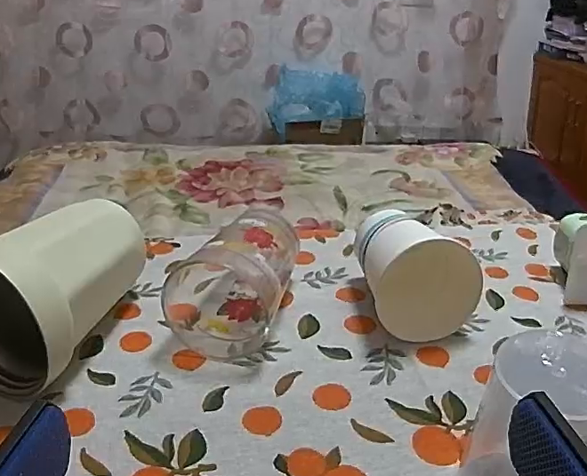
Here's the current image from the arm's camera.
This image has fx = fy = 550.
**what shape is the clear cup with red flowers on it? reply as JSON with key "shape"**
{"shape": "cylindrical"}

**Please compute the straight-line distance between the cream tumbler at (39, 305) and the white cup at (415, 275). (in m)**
0.21 m

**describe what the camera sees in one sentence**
Several cups and tumblers, most lying on their sides, sit on a cloth printed with oranges and leaves, with a floral cover, a blue plastic bag and a patterned curtain behind them.

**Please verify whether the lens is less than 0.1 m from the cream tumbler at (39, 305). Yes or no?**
No

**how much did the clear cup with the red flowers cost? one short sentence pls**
I can't tell its price from the photo.

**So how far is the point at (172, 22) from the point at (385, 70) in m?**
0.89 m

